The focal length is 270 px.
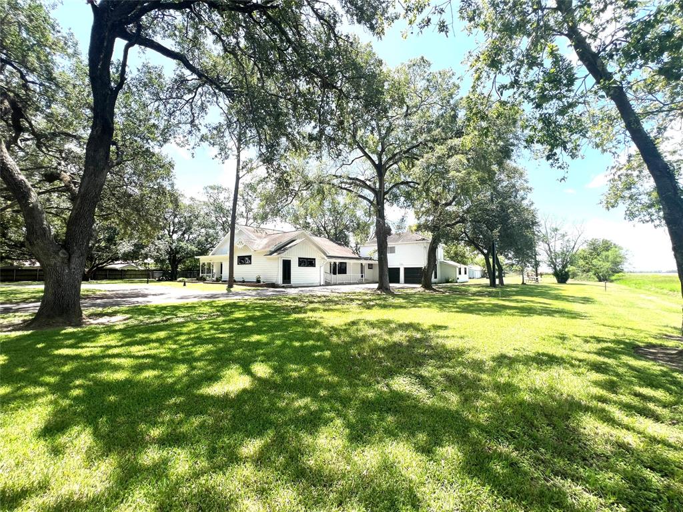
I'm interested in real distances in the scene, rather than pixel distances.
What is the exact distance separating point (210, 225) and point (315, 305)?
32.8m

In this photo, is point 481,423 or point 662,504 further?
point 481,423

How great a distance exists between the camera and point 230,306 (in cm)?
1083

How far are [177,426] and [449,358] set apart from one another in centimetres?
403

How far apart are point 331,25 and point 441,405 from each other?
9290 mm

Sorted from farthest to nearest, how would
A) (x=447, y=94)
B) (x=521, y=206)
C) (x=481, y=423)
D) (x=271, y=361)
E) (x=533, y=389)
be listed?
1. (x=521, y=206)
2. (x=447, y=94)
3. (x=271, y=361)
4. (x=533, y=389)
5. (x=481, y=423)

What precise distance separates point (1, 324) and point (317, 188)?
1325cm

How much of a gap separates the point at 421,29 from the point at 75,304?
11.4 metres

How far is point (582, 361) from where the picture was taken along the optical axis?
15.3 ft

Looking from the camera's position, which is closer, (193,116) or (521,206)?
(193,116)

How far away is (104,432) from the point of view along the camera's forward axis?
2.50 metres

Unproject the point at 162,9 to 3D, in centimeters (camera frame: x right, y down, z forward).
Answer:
(-503, -694, 769)

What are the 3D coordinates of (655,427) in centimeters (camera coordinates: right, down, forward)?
(317, 172, 276)

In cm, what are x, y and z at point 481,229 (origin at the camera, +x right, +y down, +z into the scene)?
(955, -180, 1870)

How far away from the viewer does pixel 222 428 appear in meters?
2.59

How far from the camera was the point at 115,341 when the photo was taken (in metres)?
5.60

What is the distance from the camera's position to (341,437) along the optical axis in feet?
8.09

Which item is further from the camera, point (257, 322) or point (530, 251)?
point (530, 251)

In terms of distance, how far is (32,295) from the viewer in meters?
13.4

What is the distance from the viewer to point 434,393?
3.42m

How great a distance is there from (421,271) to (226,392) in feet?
103

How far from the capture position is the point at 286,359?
15.0 ft

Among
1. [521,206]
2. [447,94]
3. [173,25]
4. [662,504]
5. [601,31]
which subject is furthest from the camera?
[521,206]
